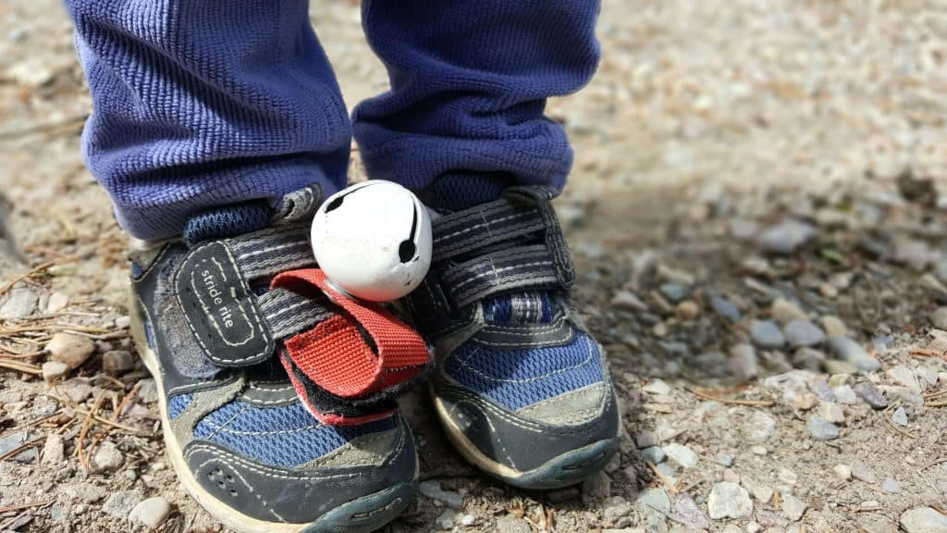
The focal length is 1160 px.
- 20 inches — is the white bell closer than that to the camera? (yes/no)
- yes
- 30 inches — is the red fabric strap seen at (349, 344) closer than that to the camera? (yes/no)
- yes
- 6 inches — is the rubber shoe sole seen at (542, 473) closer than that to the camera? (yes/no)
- no
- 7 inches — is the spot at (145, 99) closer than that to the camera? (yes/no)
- no
